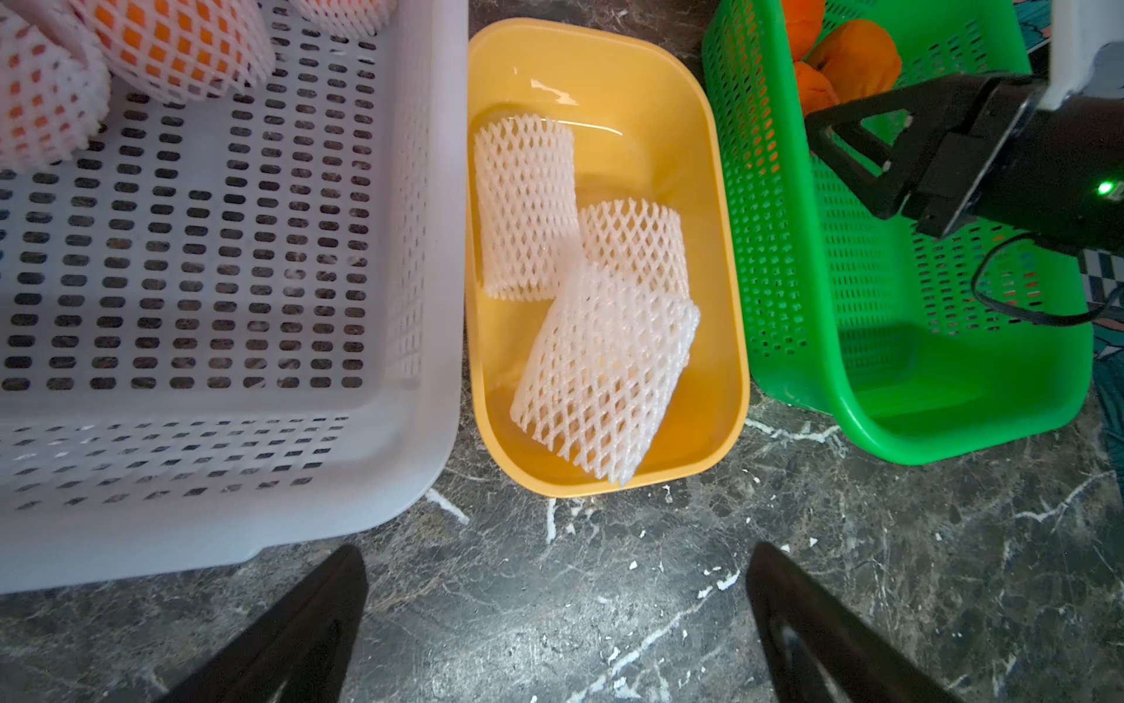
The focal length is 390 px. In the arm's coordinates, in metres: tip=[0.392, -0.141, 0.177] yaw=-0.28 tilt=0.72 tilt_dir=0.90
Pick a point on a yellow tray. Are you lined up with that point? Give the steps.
Yellow tray: pixel (603, 81)
Going straight down, the gripper lands at: (470, 476)
Error right in the picture ≈ 0.072 m
Error up in the picture ≈ 0.237 m
Picture right, in the arm's axes = (cos(yaw), sin(yaw)) = (cos(-0.28), sin(-0.28)) = (0.961, -0.276)
Picture up, in the arm's axes = (-sin(yaw), cos(yaw)) = (0.276, 0.961)
Move = error right × picture right + error up × picture up = 0.072 × (0.961, -0.276) + 0.237 × (0.276, 0.961) = (0.135, 0.208) m
New position = tip + move = (0.392, -0.141) + (0.135, 0.208) = (0.527, 0.067) m
Length of the move = √(0.135² + 0.208²) = 0.248 m
Lined up (within 0.02 m)? 0.248 ≥ 0.02, so no
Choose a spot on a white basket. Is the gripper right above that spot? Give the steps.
White basket: pixel (259, 213)
Going straight down, the gripper lands at: (470, 476)
Error right in the picture ≈ -0.124 m
Error up in the picture ≈ 0.141 m
Picture right, in the arm's axes = (cos(yaw), sin(yaw)) = (cos(-0.28), sin(-0.28)) = (0.961, -0.276)
Picture up, in the arm's axes = (-sin(yaw), cos(yaw)) = (0.276, 0.961)
Move = error right × picture right + error up × picture up = -0.124 × (0.961, -0.276) + 0.141 × (0.276, 0.961) = (-0.080, 0.170) m
New position = tip + move = (0.392, -0.141) + (-0.080, 0.170) = (0.312, 0.029) m
Length of the move = √((-0.080)² + 0.170²) = 0.188 m
Lined up (within 0.02 m)? 0.188 ≥ 0.02, so no
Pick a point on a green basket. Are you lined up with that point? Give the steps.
Green basket: pixel (876, 343)
Going straight down, the gripper lands at: (470, 476)
Error right in the picture ≈ 0.361 m
Error up in the picture ≈ 0.094 m
Picture right, in the arm's axes = (cos(yaw), sin(yaw)) = (cos(-0.28), sin(-0.28)) = (0.961, -0.276)
Picture up, in the arm's axes = (-sin(yaw), cos(yaw)) = (0.276, 0.961)
Move = error right × picture right + error up × picture up = 0.361 × (0.961, -0.276) + 0.094 × (0.276, 0.961) = (0.373, -0.009) m
New position = tip + move = (0.392, -0.141) + (0.373, -0.009) = (0.765, -0.150) m
Length of the move = √(0.373² + (-0.009)²) = 0.373 m
Lined up (within 0.02 m)? 0.373 ≥ 0.02, so no
